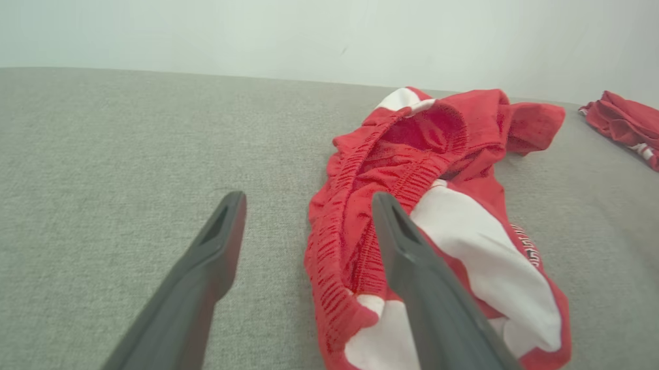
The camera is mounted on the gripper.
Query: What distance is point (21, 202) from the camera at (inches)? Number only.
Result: 6.9
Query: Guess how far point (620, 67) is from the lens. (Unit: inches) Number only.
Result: 30.0
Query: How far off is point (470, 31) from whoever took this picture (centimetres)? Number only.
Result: 61.9
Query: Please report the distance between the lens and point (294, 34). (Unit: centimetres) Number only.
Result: 53.9
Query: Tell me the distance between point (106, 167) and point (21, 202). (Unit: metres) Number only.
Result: 0.053
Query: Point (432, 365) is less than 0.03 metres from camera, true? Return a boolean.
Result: False
